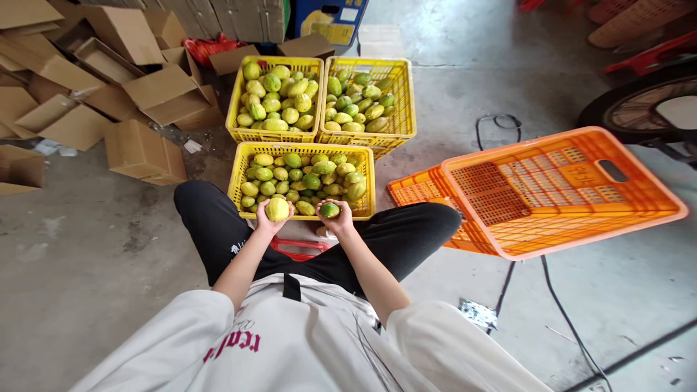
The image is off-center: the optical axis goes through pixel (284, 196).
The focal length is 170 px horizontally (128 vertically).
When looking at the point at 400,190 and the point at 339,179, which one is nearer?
the point at 339,179

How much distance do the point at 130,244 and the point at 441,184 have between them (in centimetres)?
137.6

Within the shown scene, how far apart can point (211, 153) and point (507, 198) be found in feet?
5.029

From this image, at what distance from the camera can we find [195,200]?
15.20 inches

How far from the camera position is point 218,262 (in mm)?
383

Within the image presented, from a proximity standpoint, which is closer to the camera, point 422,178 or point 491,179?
point 422,178

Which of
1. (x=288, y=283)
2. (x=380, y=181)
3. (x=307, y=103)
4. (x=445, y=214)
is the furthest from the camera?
(x=380, y=181)

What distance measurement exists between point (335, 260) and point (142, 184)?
3.434 feet

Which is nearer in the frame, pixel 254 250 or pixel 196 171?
pixel 254 250

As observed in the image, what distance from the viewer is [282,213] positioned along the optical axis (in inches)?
16.15

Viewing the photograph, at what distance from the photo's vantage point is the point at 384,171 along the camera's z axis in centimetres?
83.9

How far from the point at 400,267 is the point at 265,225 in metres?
0.313

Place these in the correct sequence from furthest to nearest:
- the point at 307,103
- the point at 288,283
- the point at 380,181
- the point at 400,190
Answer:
the point at 380,181
the point at 400,190
the point at 307,103
the point at 288,283

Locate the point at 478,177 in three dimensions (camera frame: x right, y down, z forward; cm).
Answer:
(97.0, -12.8, 84.8)

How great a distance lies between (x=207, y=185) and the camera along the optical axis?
429 millimetres

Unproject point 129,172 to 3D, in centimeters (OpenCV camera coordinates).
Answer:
(-59.4, -11.9, 64.5)

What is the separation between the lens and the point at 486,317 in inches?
27.61

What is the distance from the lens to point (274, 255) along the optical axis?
1.402ft

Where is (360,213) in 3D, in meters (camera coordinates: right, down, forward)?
(0.278, 0.084, 0.622)

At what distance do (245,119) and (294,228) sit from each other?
64.7cm

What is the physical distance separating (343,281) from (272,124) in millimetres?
660

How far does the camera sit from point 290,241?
710 millimetres

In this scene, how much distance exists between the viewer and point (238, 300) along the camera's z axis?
31.5 cm
